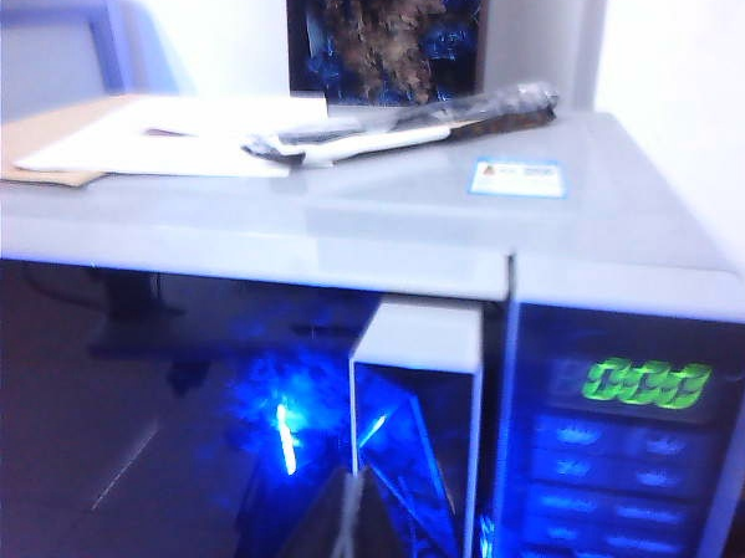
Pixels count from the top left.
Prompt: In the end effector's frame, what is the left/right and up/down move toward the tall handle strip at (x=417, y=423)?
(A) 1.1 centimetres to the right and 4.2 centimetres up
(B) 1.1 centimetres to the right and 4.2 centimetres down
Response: B

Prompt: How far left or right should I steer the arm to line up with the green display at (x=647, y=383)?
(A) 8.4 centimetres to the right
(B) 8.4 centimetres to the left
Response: A

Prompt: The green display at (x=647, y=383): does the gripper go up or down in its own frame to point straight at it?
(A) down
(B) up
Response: A

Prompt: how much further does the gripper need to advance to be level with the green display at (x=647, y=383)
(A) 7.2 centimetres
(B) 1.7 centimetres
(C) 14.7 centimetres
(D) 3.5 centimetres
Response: A

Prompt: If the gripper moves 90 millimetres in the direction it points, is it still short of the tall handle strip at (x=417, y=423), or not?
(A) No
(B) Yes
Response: A

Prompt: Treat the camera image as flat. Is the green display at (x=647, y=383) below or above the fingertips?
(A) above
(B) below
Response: A

